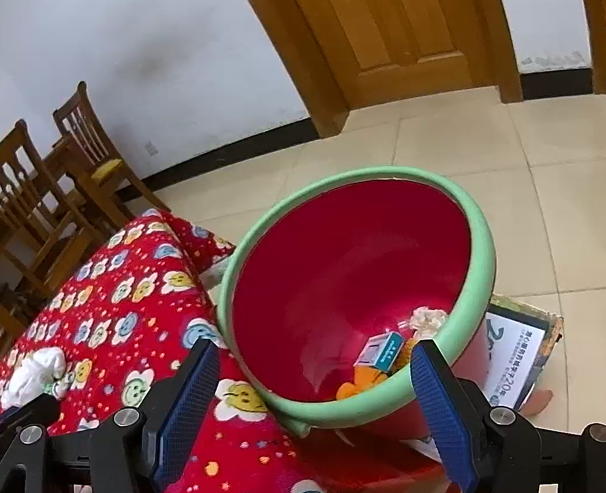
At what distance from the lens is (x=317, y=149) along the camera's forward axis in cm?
164.4

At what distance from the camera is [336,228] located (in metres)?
0.390

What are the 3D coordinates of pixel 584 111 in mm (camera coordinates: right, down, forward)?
(1083, -534, 991)

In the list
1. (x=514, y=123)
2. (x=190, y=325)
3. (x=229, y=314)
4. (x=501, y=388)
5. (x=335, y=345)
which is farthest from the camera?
(x=514, y=123)

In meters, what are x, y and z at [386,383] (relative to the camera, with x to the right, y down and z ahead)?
(0.049, 0.081, 0.197)

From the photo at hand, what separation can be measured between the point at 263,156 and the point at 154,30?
91.4 cm

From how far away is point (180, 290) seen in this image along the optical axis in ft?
1.009

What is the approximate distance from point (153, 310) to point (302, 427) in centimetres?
16.8

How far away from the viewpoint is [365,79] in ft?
5.311

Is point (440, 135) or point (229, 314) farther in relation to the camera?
point (440, 135)

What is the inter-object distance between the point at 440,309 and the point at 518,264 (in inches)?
19.04

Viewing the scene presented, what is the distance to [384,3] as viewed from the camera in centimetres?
129.2

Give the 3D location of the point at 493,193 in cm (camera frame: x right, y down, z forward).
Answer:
(57.5, -16.4, 96.2)

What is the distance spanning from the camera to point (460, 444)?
0.065m

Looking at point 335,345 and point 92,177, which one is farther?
point 92,177

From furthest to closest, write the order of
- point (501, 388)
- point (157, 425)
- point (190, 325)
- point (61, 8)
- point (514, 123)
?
point (61, 8)
point (514, 123)
point (501, 388)
point (190, 325)
point (157, 425)

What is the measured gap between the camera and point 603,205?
28.41 inches

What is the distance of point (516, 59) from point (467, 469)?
1.541 metres

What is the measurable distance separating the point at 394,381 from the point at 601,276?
0.767 meters

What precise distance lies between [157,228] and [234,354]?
0.780 ft

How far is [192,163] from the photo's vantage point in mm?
2083

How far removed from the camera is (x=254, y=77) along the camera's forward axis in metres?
1.557

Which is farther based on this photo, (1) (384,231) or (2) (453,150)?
(2) (453,150)
